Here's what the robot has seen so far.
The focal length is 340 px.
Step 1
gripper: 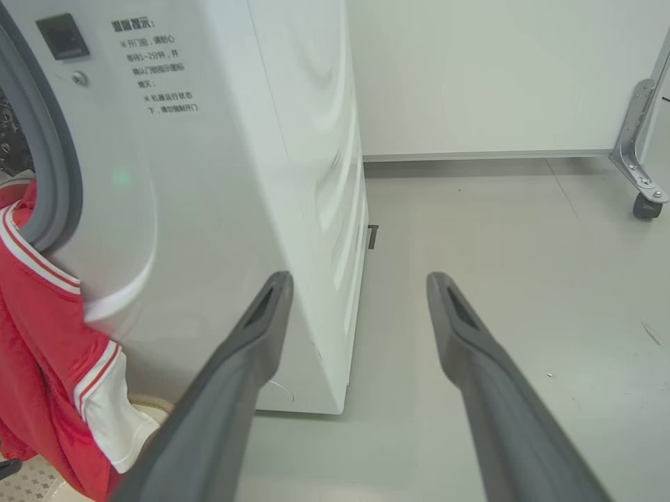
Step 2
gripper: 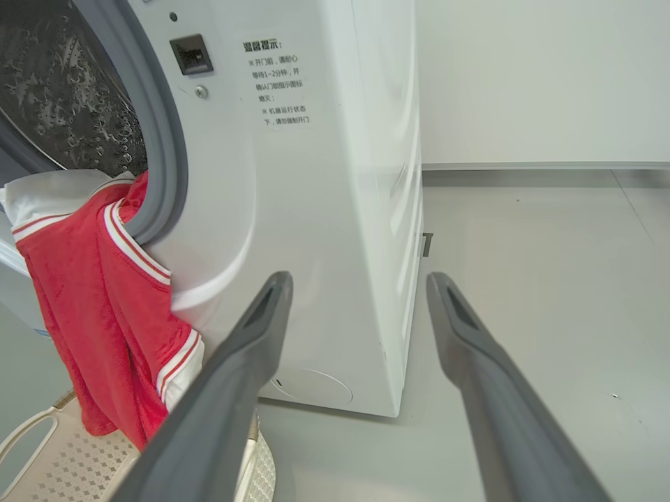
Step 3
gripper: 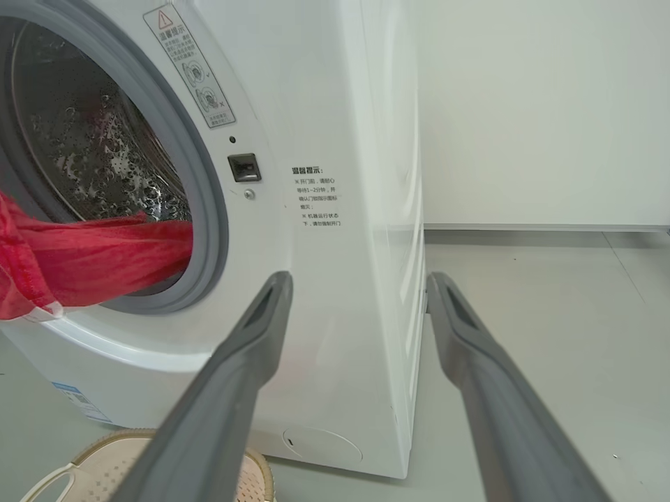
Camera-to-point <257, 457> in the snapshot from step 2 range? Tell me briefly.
Looks like 14.0 inches.

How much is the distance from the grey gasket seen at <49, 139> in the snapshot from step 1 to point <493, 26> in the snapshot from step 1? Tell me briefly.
Somewhere around 31.7 inches.

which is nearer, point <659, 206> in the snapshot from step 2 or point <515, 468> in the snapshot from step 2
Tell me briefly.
Point <515, 468> in the snapshot from step 2, I think.

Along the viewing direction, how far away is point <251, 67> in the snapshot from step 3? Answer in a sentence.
I'd say 8.7 inches.

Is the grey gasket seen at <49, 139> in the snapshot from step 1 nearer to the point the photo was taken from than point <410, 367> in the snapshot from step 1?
Yes.

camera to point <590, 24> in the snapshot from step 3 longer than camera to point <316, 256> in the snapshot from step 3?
Yes.

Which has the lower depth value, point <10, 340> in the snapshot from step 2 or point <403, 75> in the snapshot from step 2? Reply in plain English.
Point <403, 75> in the snapshot from step 2, by the look of it.

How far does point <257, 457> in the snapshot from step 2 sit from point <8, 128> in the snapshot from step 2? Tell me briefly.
Just about 19.4 inches.

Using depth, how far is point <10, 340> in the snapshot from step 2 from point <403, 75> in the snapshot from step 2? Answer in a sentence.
It comes to 39.7 inches.

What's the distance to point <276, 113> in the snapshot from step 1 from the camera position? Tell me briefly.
10.1 inches or so.

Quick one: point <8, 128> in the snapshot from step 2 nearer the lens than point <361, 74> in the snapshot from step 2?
No.

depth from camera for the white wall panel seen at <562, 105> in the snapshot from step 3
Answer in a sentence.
I'd estimate 29.8 inches.

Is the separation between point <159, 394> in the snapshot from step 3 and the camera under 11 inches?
No.

